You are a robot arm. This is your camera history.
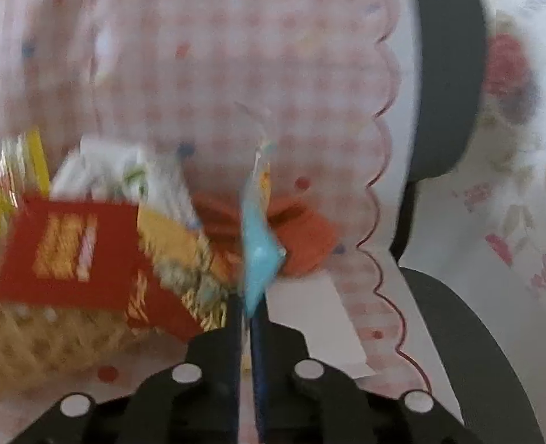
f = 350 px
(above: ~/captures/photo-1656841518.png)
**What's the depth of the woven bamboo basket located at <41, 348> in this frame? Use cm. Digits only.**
15

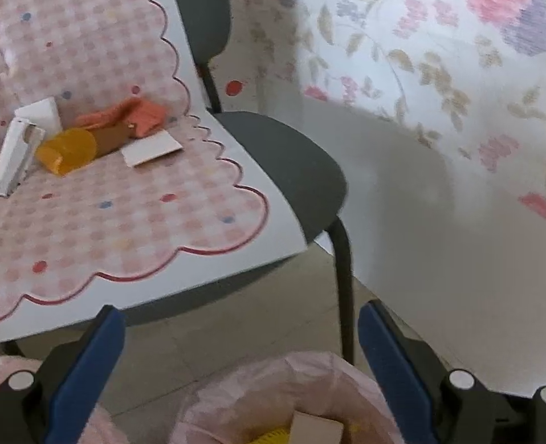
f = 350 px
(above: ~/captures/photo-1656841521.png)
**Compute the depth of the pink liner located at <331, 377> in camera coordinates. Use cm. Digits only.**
39

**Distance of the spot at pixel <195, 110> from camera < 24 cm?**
no

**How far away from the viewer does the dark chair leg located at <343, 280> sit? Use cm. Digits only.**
38

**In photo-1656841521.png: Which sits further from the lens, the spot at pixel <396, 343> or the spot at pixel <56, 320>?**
spot at pixel <56, 320>

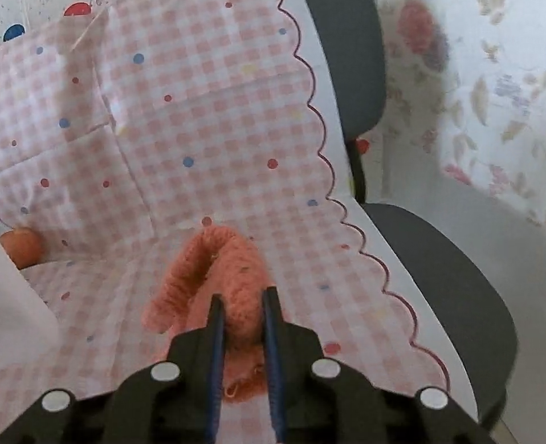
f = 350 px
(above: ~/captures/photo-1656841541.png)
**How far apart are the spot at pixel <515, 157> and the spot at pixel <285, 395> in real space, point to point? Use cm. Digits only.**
56

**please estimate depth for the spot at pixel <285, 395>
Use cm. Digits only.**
7

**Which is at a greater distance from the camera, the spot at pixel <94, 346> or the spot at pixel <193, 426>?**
spot at pixel <94, 346>

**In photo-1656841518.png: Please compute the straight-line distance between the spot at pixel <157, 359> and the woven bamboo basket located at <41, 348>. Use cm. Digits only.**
9

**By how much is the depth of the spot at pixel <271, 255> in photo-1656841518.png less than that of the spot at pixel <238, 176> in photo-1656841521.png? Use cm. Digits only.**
25

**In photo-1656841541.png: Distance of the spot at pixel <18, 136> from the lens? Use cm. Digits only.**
40

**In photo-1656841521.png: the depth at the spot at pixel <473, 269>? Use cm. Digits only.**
52

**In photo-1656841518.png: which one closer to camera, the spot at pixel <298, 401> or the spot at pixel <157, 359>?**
spot at pixel <298, 401>

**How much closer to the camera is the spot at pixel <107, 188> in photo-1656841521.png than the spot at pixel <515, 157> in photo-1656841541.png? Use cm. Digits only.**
7

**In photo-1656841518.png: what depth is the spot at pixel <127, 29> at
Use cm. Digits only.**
26

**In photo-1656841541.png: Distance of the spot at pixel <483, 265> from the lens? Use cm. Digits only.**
59

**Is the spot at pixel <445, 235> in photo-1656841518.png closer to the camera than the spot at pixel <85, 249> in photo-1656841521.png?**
no

